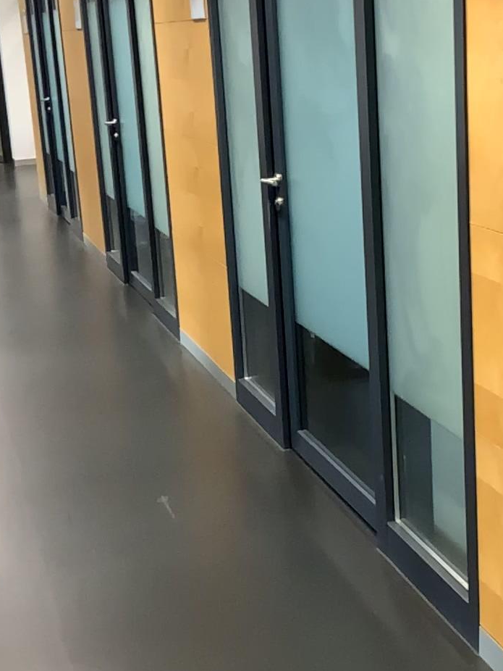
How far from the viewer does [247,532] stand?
3.58 m

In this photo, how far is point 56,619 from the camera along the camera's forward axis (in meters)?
3.13

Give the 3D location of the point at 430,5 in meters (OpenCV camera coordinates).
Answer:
(0.46, -0.84, 2.87)

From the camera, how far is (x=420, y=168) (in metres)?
2.90

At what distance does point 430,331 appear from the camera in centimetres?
301

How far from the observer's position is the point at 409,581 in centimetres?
318

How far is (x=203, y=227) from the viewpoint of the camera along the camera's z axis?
5.00 meters

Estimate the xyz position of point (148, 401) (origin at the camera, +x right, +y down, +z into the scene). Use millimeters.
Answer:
(-417, 271, 4777)

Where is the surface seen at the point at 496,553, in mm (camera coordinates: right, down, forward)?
(576, 514, 2707)

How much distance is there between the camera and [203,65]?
468 cm

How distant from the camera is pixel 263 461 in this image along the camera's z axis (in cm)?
412

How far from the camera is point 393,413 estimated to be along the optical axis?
3.91 m
